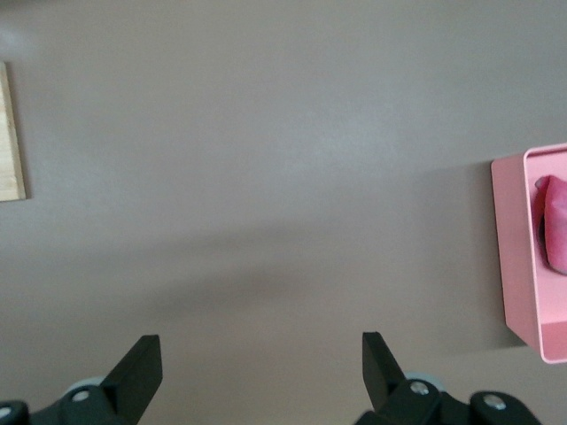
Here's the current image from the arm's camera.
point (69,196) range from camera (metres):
0.610
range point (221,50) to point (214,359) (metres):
0.548
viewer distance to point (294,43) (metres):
0.571
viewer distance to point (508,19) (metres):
0.556
